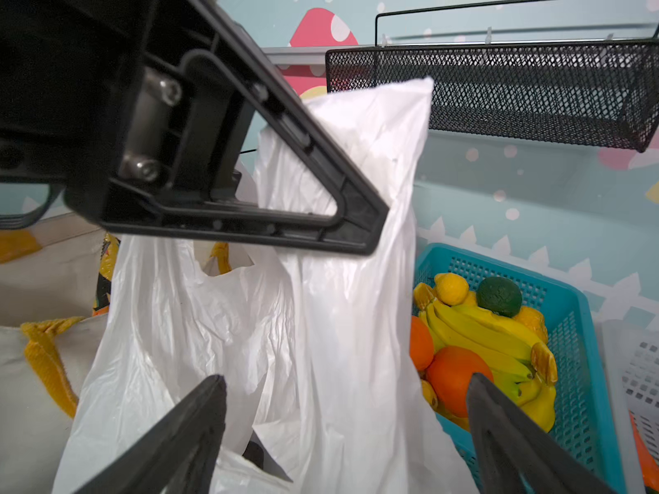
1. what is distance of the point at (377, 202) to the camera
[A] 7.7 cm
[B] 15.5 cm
[A] 7.7 cm
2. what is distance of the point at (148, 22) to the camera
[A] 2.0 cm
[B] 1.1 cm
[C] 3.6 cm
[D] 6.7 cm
[D] 6.7 cm
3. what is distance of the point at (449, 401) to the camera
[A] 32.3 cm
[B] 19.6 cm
[A] 32.3 cm
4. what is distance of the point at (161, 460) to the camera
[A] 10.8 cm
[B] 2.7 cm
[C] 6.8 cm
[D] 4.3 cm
[C] 6.8 cm
